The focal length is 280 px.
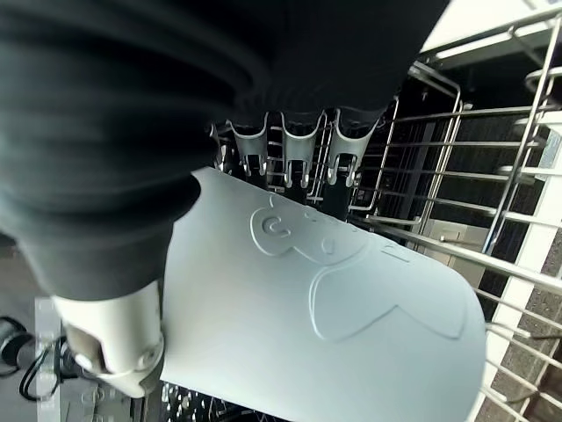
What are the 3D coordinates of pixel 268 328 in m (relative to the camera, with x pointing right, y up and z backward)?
(0.000, -0.044, -0.116)

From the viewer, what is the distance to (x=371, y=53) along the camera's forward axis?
0.207ft

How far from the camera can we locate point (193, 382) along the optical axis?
0.117 meters

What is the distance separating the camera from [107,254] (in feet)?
0.207

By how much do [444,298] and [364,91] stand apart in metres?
0.121

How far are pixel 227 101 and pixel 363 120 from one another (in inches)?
2.53

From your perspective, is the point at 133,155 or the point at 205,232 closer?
the point at 133,155

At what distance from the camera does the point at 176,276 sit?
11.4 cm

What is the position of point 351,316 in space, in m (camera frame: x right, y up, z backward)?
(0.038, -0.042, -0.126)

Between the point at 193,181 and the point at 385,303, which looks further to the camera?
the point at 385,303

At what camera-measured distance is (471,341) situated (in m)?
0.141

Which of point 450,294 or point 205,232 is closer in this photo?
point 205,232

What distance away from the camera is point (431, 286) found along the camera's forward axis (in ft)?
0.472

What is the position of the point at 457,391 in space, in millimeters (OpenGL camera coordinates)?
(92, -81, -134)

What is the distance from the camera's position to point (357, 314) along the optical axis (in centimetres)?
12.7

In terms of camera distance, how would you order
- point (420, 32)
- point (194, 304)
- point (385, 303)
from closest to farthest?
point (420, 32) < point (194, 304) < point (385, 303)

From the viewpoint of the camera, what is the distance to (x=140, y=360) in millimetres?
90

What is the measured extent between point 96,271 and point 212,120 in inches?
1.73

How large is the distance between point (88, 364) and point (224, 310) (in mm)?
48

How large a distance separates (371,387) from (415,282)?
5.5 cm

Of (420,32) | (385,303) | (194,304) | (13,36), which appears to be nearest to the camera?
(13,36)

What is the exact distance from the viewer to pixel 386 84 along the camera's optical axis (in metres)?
0.074

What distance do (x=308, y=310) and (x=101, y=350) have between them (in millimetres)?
78
